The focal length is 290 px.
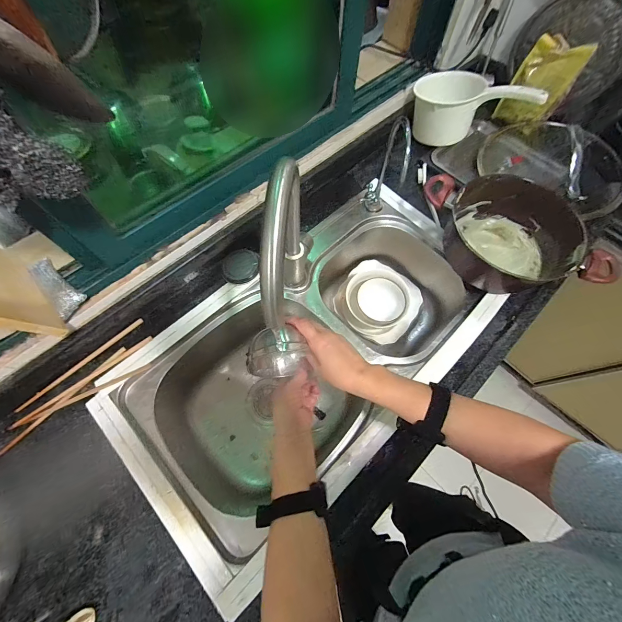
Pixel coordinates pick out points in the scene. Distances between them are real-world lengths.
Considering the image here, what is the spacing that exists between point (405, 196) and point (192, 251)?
50.4 centimetres

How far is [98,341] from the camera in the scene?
514 mm

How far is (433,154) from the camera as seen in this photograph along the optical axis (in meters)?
0.730

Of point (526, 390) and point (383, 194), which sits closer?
point (383, 194)

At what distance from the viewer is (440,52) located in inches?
27.59

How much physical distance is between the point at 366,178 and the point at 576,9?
555 mm

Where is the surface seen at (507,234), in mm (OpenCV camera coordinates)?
(441, -172, 652)

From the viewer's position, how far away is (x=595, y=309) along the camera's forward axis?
2.966 feet

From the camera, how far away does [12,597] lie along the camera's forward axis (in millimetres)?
395

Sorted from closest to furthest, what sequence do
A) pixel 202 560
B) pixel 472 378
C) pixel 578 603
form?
pixel 578 603 → pixel 202 560 → pixel 472 378

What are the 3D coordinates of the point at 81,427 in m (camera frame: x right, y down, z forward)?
(-0.376, 0.192, 0.477)

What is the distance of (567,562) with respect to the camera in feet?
0.656

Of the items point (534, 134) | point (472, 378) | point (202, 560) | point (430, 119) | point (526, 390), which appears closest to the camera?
point (202, 560)

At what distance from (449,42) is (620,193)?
51.7 cm

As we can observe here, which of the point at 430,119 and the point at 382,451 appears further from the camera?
the point at 430,119

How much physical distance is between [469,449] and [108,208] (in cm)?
60.0

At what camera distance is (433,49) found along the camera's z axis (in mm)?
706

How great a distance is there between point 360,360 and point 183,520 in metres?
0.355

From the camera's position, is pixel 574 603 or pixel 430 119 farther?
pixel 430 119

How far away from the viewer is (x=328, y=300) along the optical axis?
767 mm

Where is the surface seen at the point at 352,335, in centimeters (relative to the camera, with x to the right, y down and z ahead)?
(8.1, 4.8, 57.2)

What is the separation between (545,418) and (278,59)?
63.99 inches

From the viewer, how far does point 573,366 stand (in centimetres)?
109.8
